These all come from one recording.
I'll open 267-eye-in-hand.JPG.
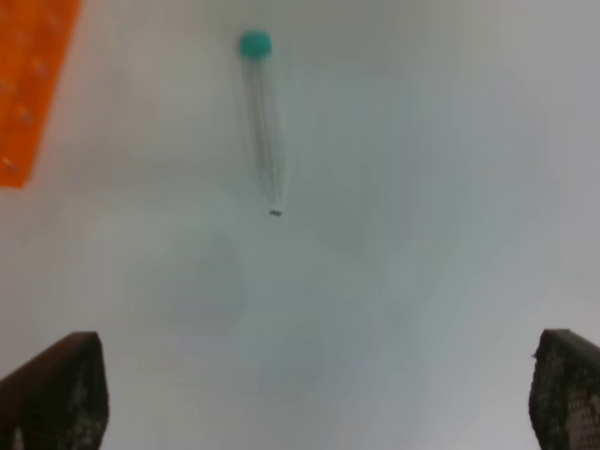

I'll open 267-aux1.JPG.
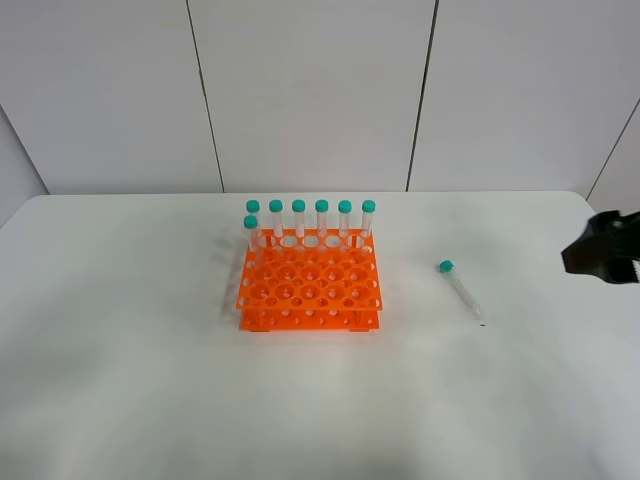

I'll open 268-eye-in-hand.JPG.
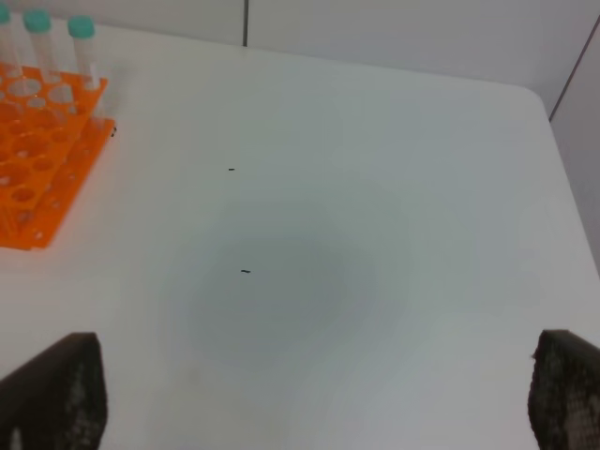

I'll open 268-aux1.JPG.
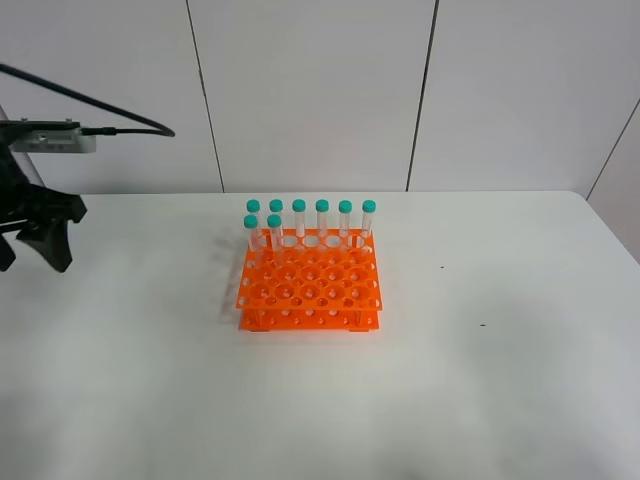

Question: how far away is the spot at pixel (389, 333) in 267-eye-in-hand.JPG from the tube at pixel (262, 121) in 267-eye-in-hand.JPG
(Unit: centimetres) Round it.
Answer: 17 centimeters

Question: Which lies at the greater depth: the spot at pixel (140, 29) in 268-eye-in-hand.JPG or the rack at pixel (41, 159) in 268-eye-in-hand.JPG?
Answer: the spot at pixel (140, 29) in 268-eye-in-hand.JPG

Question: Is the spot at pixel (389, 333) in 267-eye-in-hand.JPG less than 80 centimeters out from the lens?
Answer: yes

